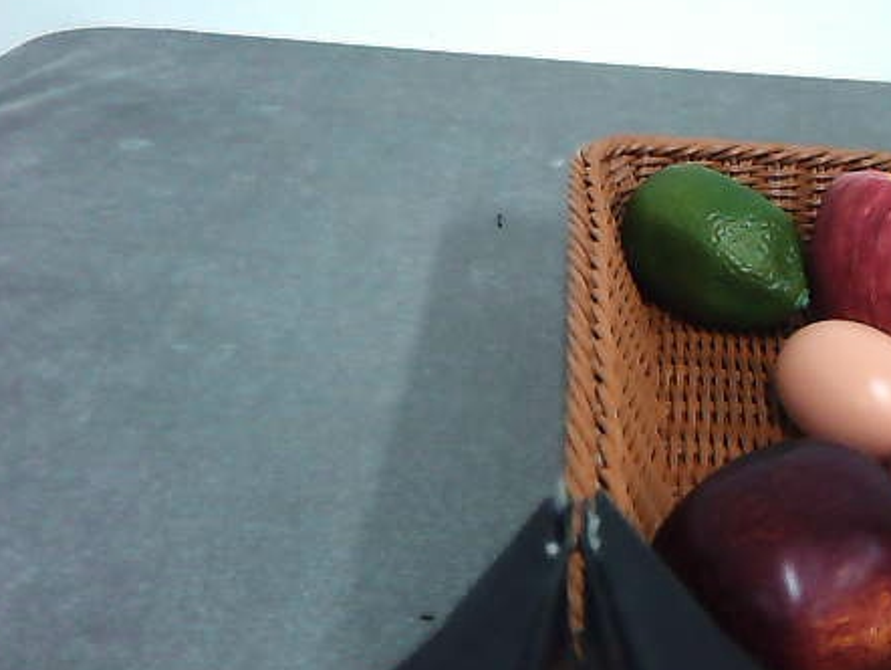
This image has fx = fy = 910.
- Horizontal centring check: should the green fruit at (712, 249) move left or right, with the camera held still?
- left
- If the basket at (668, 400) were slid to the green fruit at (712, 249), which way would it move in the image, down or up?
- up
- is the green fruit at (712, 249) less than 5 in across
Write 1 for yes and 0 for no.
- 1
